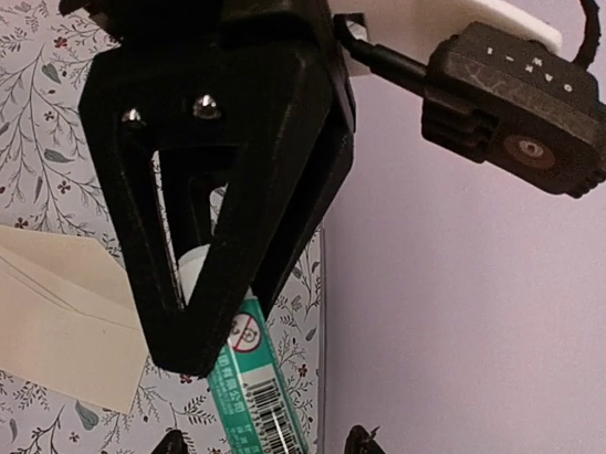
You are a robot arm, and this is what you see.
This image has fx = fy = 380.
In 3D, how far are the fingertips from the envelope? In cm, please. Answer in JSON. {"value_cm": 31.9}
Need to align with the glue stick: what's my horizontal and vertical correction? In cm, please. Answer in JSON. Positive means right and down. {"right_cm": -0.4, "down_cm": -2.1}
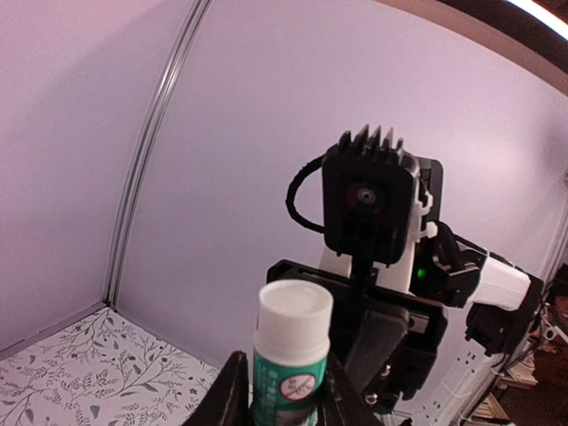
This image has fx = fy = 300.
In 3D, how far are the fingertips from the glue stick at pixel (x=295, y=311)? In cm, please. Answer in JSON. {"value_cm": 4.0}
